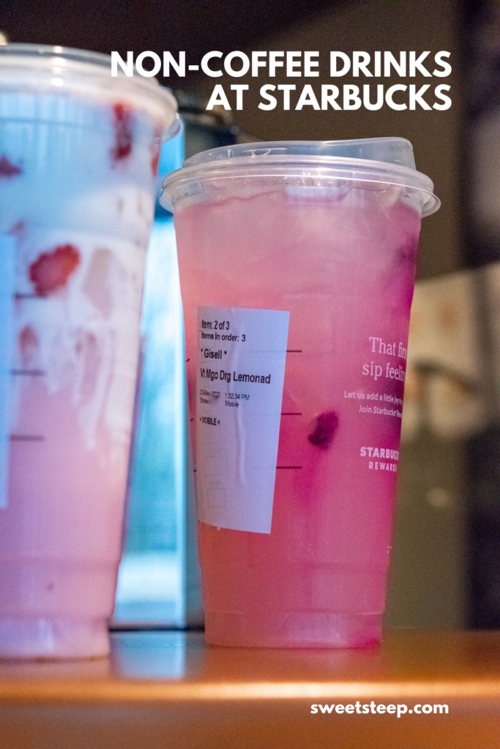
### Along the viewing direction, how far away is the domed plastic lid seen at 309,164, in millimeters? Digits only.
472

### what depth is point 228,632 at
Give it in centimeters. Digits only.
46.8

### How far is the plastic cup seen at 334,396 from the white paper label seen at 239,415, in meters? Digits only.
0.034

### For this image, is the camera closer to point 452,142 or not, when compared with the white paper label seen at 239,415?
nope

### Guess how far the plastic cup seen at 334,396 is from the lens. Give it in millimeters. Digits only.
466

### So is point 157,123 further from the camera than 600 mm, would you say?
nope

